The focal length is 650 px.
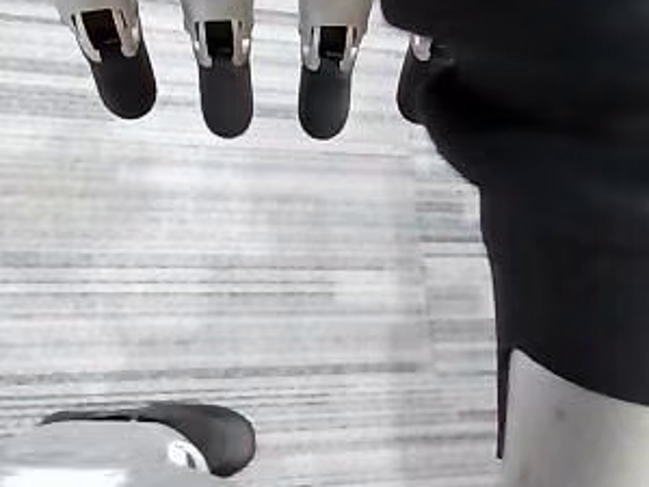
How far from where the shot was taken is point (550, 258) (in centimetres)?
6.4

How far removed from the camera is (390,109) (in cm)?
73.8

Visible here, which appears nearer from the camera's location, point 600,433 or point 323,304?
point 600,433

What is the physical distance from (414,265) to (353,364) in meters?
0.127

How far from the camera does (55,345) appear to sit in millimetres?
569

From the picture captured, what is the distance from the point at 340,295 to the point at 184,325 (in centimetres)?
15.8

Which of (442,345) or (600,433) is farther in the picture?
(442,345)

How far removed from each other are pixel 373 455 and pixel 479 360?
0.152 meters

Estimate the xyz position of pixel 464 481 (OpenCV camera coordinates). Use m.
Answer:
(0.137, 0.236, 0.641)

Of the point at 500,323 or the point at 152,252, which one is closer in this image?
the point at 500,323

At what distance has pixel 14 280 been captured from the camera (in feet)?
1.889

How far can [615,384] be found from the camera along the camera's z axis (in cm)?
6.6

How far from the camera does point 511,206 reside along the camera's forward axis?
2.51 inches

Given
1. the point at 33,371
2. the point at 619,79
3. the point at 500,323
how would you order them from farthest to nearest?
the point at 33,371, the point at 500,323, the point at 619,79

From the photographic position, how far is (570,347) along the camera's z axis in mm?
67

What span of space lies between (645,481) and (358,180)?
2.091ft

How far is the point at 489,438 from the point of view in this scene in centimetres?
65.9

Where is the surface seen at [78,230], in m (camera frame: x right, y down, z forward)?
(-0.230, -0.012, 0.605)

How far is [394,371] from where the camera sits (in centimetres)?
65.1

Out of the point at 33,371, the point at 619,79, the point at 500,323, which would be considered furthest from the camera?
the point at 33,371

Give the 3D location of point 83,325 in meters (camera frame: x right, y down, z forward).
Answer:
(-0.219, 0.075, 0.581)

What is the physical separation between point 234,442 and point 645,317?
0.550 metres

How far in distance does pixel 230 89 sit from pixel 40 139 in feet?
1.628
